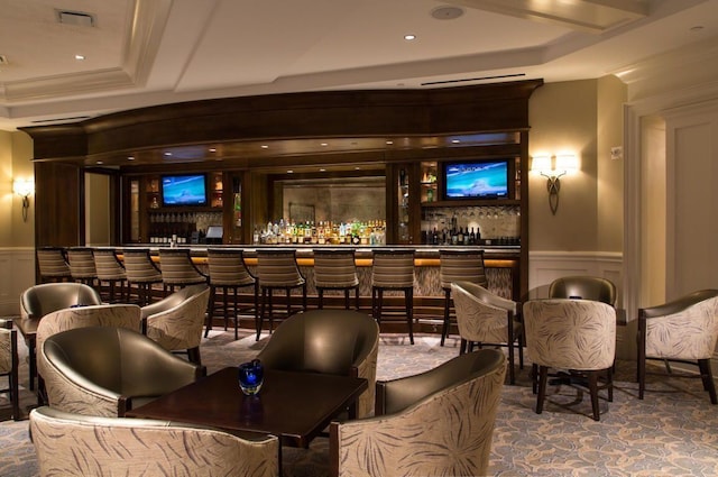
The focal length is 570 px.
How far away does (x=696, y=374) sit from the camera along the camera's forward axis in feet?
17.1

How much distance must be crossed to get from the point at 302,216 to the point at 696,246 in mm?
7433

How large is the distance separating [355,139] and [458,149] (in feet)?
9.10

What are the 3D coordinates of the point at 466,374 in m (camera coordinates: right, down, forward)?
(0.45, 0.57, 2.39)

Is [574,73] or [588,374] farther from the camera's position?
[574,73]

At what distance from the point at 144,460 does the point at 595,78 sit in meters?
6.19

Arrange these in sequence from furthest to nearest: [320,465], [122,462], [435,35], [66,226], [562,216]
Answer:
[66,226] > [562,216] > [435,35] > [320,465] > [122,462]

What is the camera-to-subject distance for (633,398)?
14.8 feet

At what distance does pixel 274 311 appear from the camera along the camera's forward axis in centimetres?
762

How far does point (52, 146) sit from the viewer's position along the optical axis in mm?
9141

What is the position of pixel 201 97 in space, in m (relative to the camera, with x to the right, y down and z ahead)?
(-2.06, -1.85, 7.44)

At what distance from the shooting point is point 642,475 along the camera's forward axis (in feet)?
10.2

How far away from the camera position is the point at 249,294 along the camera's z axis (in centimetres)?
790

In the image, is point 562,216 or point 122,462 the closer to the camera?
point 122,462

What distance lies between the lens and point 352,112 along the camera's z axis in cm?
701

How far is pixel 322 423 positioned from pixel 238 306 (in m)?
5.34

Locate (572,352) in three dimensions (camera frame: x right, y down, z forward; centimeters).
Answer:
(152, 81, 405)

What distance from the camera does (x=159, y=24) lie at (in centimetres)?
517

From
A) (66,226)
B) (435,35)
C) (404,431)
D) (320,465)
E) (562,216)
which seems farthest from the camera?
(66,226)

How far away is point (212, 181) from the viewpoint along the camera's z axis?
11.1 metres

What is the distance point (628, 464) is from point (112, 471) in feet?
9.44

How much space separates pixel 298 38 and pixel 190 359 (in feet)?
10.0

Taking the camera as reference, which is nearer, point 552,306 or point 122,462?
point 122,462
